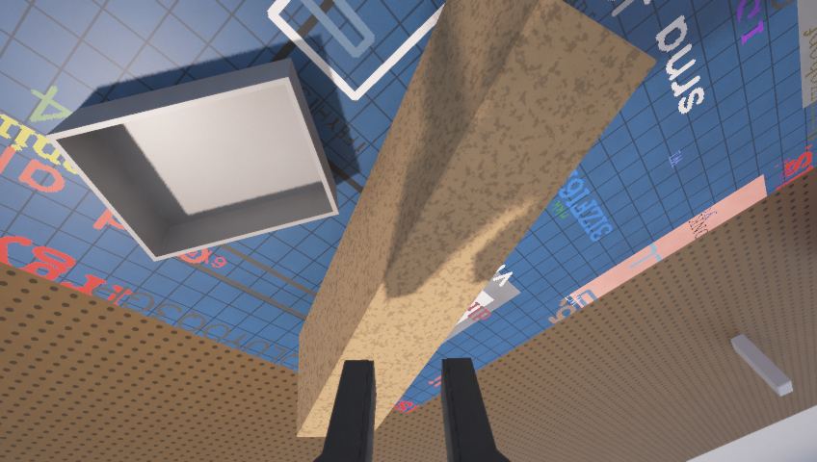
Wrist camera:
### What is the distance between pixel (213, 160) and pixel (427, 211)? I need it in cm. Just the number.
12

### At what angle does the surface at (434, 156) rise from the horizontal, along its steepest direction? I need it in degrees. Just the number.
90

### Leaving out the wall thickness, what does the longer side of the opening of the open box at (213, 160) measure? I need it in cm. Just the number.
9

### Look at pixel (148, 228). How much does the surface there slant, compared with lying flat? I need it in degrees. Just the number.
90

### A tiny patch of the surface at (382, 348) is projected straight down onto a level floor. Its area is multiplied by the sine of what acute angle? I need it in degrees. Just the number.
90

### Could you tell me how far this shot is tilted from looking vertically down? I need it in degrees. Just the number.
41

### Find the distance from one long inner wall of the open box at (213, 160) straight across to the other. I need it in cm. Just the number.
6

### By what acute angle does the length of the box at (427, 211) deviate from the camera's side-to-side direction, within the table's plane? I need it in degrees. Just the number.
65

